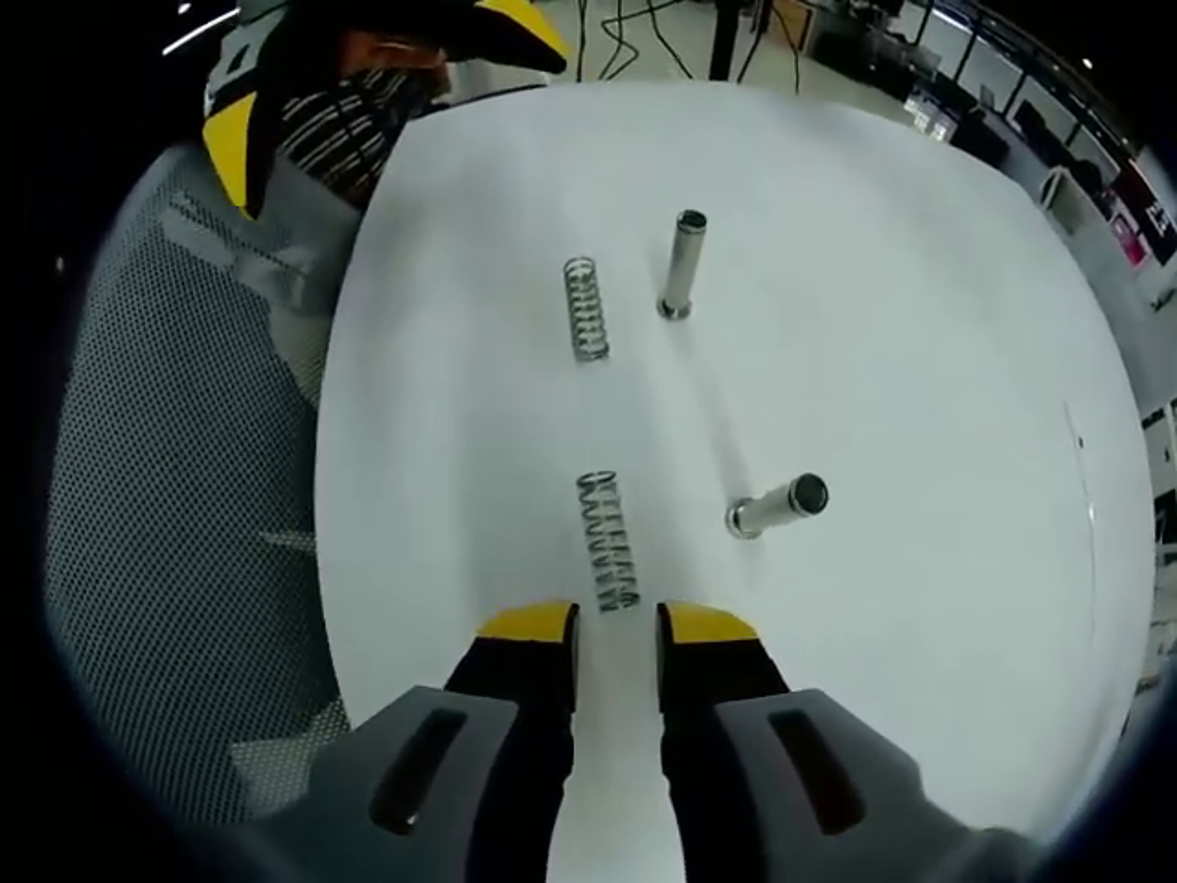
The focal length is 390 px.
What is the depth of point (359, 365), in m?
0.177
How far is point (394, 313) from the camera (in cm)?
18.7
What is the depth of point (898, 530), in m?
0.141
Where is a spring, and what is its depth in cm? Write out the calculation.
Pixel: (611, 552)
Opposite edges: (595, 473), (620, 607)
Apparent size = sqrt((620 - 595)^2 + (607 - 473)^2) = 136 px
True size: about 5.3 cm
Distance from the camera = focal length * true size / apparent size = 390 * 5.3 / 136 = 15.2 cm
